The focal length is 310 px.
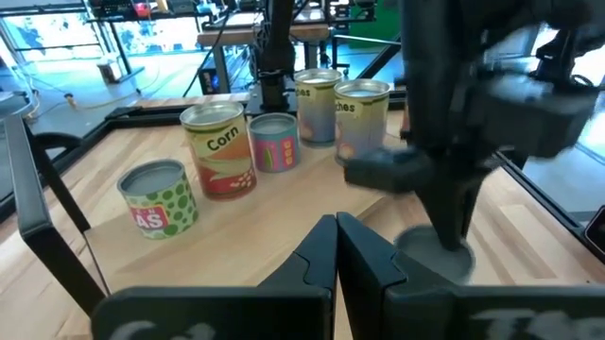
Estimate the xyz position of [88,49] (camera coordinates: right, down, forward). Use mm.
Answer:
(-2590, -1474, 3614)

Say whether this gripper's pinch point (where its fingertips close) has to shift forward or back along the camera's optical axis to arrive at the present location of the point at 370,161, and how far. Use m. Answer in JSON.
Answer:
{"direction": "forward", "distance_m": 0.094}

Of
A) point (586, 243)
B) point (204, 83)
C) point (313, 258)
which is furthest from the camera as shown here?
point (204, 83)

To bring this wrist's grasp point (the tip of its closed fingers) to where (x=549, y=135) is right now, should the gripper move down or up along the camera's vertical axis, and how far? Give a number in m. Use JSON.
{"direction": "up", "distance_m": 0.040}

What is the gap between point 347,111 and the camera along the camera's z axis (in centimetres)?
35.9

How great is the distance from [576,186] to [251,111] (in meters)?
1.825

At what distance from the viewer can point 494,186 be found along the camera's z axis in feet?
1.372

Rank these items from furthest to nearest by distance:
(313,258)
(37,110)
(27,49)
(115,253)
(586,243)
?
(27,49) > (37,110) > (586,243) > (115,253) > (313,258)

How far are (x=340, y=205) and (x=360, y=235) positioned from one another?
0.255 metres

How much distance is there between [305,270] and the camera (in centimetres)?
6.5

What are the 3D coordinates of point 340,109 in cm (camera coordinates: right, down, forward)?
(4.2, -7.6, 36.3)

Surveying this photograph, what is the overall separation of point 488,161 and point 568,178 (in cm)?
194.2

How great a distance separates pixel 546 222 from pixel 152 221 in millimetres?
439

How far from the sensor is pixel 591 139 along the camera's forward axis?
1.994 meters

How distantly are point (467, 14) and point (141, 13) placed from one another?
3.820 meters

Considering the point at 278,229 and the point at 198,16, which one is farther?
the point at 198,16

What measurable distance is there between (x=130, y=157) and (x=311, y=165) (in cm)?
35.8

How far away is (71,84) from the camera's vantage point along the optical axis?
3.703 metres

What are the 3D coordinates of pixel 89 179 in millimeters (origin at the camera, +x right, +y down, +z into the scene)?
(-355, 11, 498)

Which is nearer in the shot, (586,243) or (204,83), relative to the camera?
(586,243)

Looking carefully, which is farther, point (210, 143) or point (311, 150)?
point (311, 150)

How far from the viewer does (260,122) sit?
1.337 feet

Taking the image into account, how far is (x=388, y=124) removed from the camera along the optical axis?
0.595m

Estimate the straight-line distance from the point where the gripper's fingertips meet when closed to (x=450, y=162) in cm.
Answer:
14.4

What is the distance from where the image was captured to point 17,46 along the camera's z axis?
11.468 ft

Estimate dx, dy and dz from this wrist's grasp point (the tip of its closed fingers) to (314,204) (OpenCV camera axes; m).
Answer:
(0.000, 0.016, 0.234)

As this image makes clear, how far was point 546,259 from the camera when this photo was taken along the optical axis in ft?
1.035
